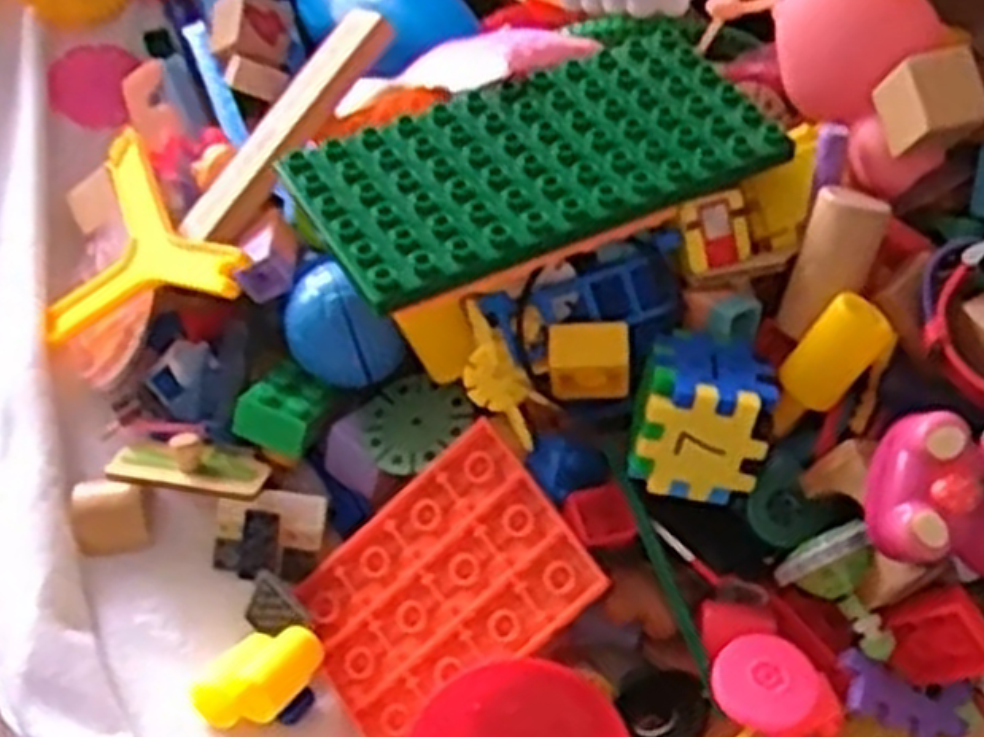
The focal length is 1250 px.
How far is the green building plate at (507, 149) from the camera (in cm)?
51.1
